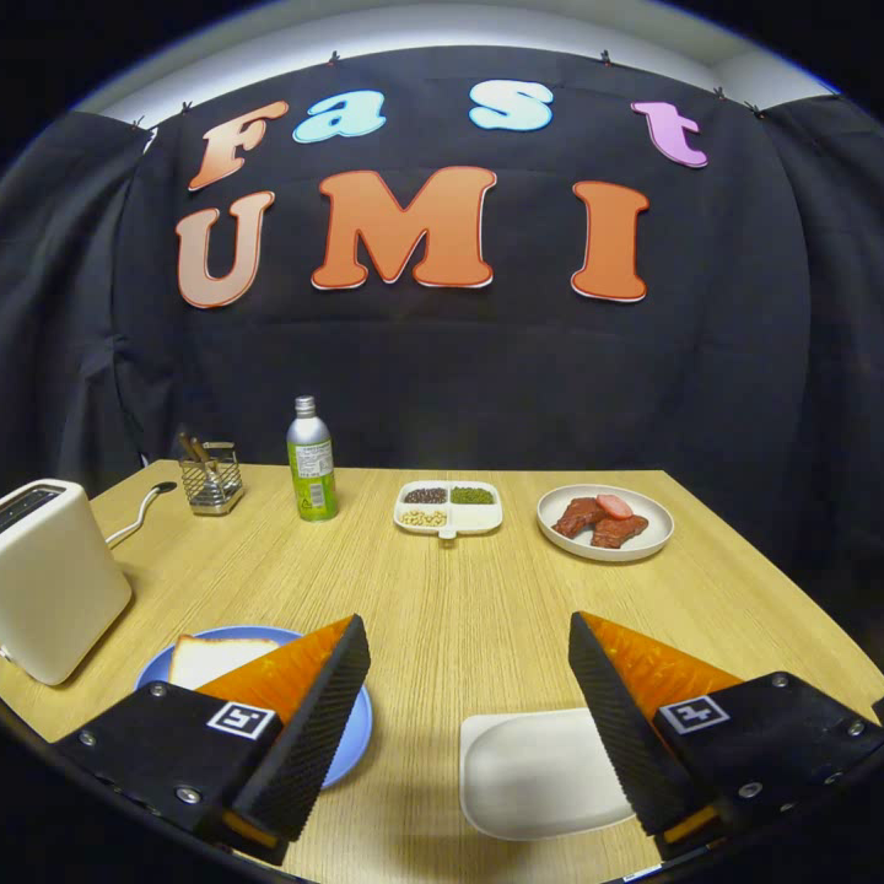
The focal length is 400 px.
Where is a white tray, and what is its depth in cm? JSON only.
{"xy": [472, 517], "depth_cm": 57.5}
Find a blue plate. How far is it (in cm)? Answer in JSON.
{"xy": [356, 732], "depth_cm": 21.4}
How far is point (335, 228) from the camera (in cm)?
66.7
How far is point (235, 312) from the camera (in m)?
0.755
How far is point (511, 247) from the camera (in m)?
0.675
